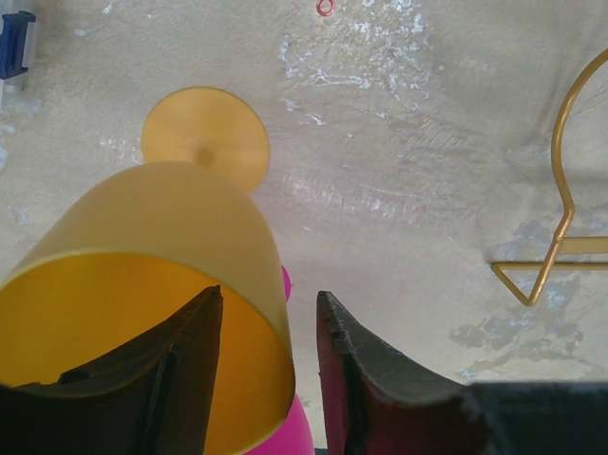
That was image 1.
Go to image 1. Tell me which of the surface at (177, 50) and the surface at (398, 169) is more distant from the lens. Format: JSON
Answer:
{"estimate": "surface at (398, 169)"}
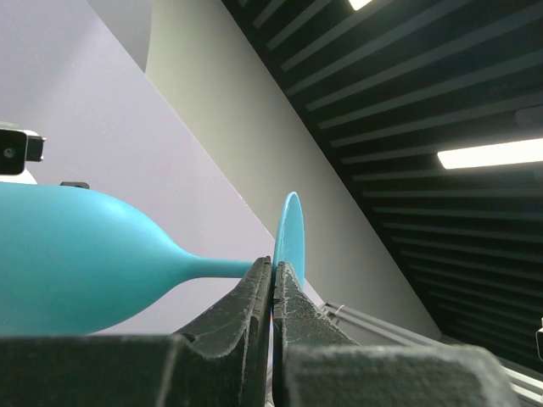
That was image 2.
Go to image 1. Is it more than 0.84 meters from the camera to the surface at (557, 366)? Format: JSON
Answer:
{"estimate": false}
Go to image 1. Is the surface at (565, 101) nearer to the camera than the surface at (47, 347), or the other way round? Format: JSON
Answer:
{"estimate": "surface at (47, 347)"}
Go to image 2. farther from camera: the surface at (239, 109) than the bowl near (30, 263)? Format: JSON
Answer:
{"estimate": true}
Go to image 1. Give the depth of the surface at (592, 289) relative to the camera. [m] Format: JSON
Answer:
{"estimate_m": 0.337}
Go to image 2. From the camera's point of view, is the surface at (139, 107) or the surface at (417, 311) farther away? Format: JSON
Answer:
{"estimate": "surface at (417, 311)"}
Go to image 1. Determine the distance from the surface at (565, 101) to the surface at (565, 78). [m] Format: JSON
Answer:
{"estimate_m": 0.015}
